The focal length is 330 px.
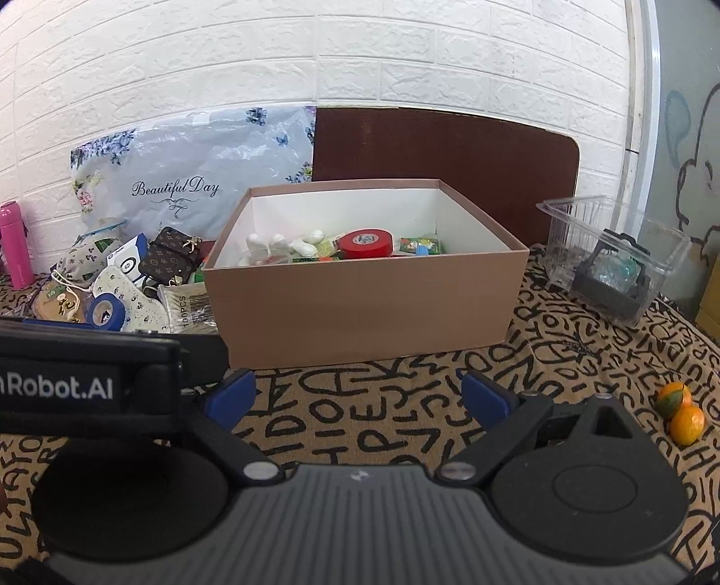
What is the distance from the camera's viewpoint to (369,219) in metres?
0.523

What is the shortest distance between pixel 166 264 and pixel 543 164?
631 millimetres

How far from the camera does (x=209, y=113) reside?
43.5 centimetres

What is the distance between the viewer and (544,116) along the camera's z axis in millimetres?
510

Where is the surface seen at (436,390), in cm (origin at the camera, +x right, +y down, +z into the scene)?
(6.9, 8.9, 29.8)

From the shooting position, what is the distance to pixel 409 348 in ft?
1.089

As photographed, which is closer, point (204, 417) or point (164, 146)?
point (204, 417)

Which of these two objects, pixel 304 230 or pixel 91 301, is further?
pixel 304 230

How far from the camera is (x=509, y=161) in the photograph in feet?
1.664

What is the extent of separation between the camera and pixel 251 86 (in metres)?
0.442

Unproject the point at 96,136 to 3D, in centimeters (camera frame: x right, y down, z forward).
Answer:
(-49.1, -29.3, 42.1)

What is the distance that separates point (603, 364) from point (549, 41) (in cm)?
58.6

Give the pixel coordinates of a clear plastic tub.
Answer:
(617, 251)

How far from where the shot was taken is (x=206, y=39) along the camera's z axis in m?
0.384

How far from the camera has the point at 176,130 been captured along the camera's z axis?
0.431 m

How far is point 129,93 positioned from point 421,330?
0.609 metres

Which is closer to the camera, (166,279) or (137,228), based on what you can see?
(166,279)

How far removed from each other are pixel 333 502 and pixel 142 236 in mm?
526
